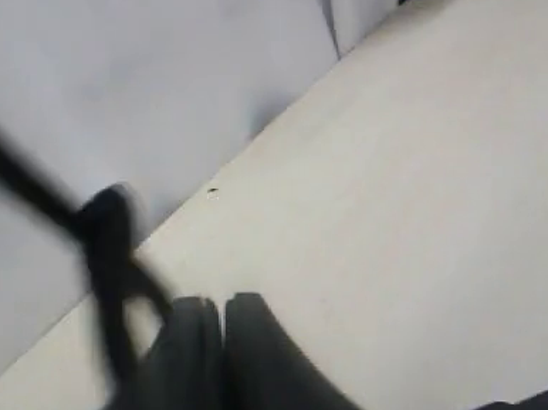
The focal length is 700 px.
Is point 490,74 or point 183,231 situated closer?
point 183,231

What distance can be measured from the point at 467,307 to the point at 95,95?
0.871 ft

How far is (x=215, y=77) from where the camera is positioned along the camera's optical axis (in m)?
0.559

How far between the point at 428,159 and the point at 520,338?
18.5cm

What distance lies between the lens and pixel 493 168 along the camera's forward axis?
1.461ft

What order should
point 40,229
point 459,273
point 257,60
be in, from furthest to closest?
point 257,60, point 40,229, point 459,273

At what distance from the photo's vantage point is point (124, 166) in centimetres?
47.8

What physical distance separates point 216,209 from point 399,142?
141mm

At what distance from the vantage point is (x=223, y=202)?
0.506 m

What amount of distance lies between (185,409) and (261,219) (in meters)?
0.389

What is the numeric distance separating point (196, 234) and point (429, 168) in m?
0.160

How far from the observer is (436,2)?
0.786 metres

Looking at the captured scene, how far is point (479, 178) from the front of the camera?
0.440 meters

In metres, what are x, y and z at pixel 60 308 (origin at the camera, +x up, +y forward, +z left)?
(-0.066, 0.434, 0.135)

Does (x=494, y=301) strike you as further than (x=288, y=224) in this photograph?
No

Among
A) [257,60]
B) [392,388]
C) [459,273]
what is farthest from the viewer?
[257,60]

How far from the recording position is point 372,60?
68.4cm

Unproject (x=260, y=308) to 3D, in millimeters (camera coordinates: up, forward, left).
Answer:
(-16, 110, 2)

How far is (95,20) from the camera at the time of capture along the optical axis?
0.448m

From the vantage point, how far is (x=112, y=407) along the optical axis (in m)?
0.080

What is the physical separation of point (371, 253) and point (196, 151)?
0.197 metres

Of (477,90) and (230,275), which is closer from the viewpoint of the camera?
(230,275)

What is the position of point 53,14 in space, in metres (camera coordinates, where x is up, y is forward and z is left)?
(0.117, 0.419, 0.136)
